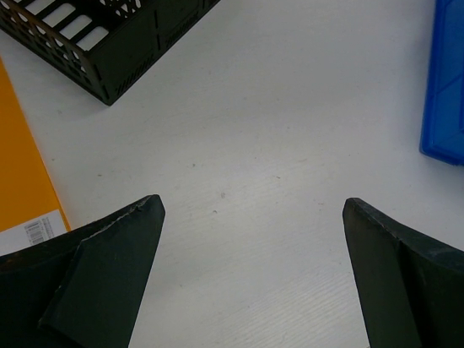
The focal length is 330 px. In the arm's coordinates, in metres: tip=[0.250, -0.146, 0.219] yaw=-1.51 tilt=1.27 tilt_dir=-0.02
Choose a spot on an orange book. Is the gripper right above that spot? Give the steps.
Orange book: pixel (32, 218)
Where the gripper would land: (210, 254)
Error right in the image ≈ -0.165 m
Error up in the image ≈ 0.025 m
Image right, in the arm's axes = (cos(yaw), sin(yaw)) = (cos(-1.51), sin(-1.51)) = (0.061, -0.998)
Image up, in the arm's axes = (-sin(yaw), cos(yaw)) = (0.998, 0.061)
Move = error right × image right + error up × image up = -0.165 × (0.061, -0.998) + 0.025 × (0.998, 0.061) = (0.015, 0.166) m
Target = tip + move = (0.250, -0.146) + (0.015, 0.166) = (0.265, 0.020) m
Distance to move = √(0.015² + 0.166²) = 0.167 m
Lined up (within 0.02 m)? 0.167 ≥ 0.02, so no
